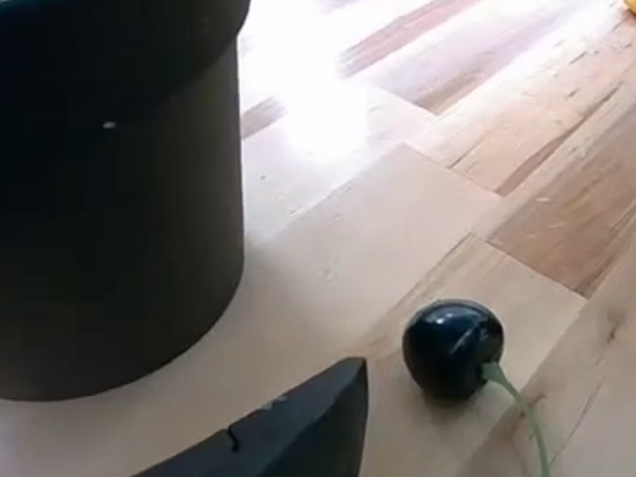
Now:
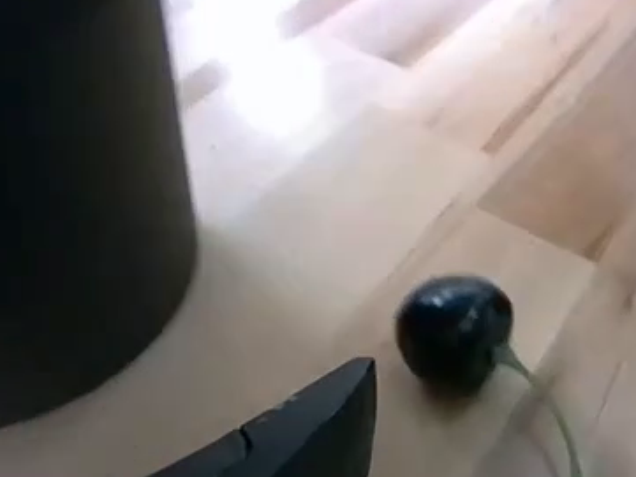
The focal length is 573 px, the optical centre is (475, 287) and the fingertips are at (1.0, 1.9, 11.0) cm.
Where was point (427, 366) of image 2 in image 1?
[424, 377]
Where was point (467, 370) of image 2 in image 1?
[458, 383]
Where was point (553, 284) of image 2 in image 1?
[546, 314]
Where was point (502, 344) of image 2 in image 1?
[492, 363]
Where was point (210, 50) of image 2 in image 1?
[271, 87]
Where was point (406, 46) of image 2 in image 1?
[439, 95]
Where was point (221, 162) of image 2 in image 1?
[269, 189]
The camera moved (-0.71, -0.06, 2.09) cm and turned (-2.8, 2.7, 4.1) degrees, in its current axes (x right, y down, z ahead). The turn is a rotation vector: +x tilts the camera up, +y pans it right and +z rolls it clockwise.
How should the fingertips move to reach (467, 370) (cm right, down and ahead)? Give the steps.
Match in image 1: (458, 383)
Lens distortion: small
Corrected for the turn = (458, 383) rotated by (2.8, -2.7, -4.1) degrees = (437, 357)
Disparity in x = 437 − 467 = -30 px
Pixels from centre = 437 − 475 = -38 px
Depth = (focal length × move right − pixels from centre × move ahead) / disparity = (573 × (-0.71) − (-38) × 2.09) / (-30) = (-406.83 − (-79.42)) / (-30) = -327.41 / (-30) = 10.9 cm
Right of the camera = (x − centre x) × depth / focal length = (467 − 475) × 10.9 / 573 = -0.2 cm
Down from the camera = (y − centre y) × depth / focal length = (370 − 287) × 10.9 / 573 = 1.6 cm
Offset = (right, down, depth) − fingertips = (-0.2, 1.6, 10.9) − (1.0, 1.9, 11.0) = (-1.2, -0.3, -0.1) cm
Between the fingers? yes
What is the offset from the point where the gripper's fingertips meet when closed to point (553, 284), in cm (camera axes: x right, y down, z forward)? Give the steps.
Match in image 1: (546, 314)
Lens distortion: small
Corrected for the turn = (546, 314) rotated by (2.8, -2.7, -4.1) degrees = (519, 282)
Disparity in x = 519 − 553 = -34 px
Pixels from centre = 519 − 475 = 44 px
Depth = (focal length × move right − pixels from centre × move ahead) / disparity = (573 × (-0.71) − 44 × 2.09) / (-34) = (-406.83 − 91.96) / (-34) = -498.79 / (-34) = 14.7 cm
Right of the camera = (x − centre x) × depth / focal length = (553 − 475) × 14.7 / 573 = 2.0 cm
Down from the camera = (y − centre y) × depth / focal length = (284 − 287) × 14.7 / 573 = -0.1 cm
Offset = (right, down, depth) − fingertips = (2.0, -0.1, 14.7) − (1.0, 1.9, 11.0) = (1.0, -2.0, 3.7) cm
Between the fingers? no
